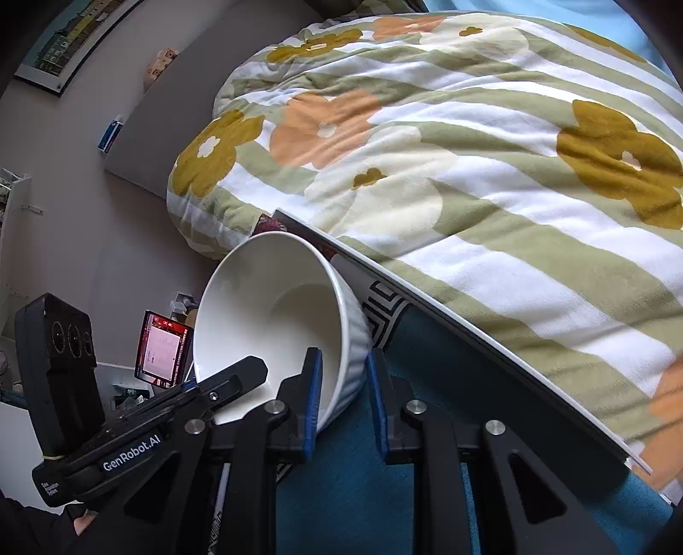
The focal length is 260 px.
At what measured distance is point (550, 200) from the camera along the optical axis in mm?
255

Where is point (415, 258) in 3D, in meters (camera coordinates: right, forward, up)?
(0.097, 0.337, 0.042)

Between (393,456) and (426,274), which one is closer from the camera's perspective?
(393,456)

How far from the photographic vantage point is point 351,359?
0.350 ft

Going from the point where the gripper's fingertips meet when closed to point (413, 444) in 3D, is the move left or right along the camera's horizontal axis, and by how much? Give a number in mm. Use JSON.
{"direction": "right", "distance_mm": 20}

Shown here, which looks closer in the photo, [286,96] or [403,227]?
[403,227]

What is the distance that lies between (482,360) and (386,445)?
0.075 meters

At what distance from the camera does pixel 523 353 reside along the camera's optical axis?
0.242 metres

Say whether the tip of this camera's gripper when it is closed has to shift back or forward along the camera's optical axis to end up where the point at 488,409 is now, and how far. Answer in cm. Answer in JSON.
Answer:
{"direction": "back", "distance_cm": 2.4}

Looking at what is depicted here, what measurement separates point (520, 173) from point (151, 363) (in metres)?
1.233

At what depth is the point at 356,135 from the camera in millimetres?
477

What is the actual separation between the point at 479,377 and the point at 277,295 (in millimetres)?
132

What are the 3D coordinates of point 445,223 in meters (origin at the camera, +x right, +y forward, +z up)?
(0.138, 0.324, 0.090)

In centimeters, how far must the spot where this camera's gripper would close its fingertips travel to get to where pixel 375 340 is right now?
2.9

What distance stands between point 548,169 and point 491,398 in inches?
13.67

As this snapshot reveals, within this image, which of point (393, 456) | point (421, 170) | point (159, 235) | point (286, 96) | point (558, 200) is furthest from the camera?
point (159, 235)

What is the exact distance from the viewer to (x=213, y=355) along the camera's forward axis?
0.512 ft

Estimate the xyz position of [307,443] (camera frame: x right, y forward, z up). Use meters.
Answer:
(-0.010, 0.066, -0.044)

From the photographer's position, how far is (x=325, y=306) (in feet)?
0.524

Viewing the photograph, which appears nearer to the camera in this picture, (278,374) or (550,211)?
(278,374)

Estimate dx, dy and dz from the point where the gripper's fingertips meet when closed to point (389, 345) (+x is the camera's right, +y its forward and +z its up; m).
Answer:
(0.025, 0.015, 0.006)

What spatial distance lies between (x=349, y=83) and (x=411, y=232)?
452 mm

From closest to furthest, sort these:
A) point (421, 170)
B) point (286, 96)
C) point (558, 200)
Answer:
point (558, 200) < point (421, 170) < point (286, 96)

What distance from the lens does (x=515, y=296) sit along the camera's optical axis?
0.822 ft

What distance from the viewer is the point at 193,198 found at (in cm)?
58.0

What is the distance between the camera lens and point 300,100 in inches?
21.32

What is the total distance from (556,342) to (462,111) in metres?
0.394
